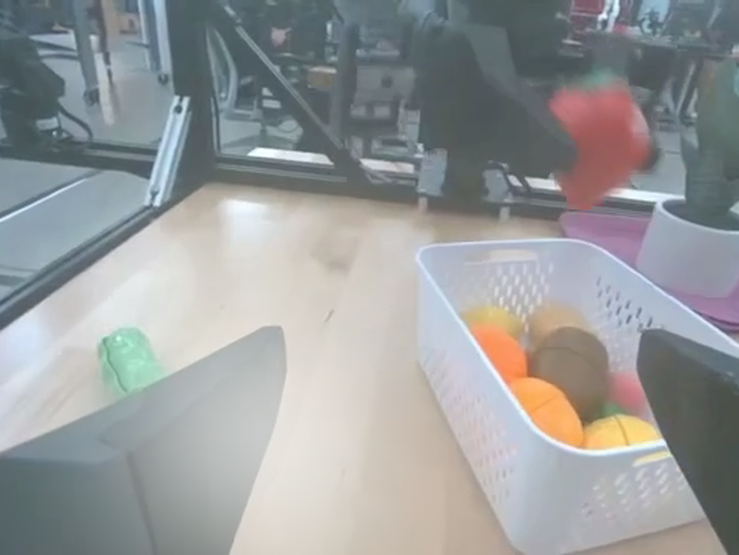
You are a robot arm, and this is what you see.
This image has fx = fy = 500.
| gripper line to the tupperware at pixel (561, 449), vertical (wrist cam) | 85mm down |
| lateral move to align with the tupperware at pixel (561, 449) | 55mm to the right |
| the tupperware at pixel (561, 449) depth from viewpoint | 208mm |
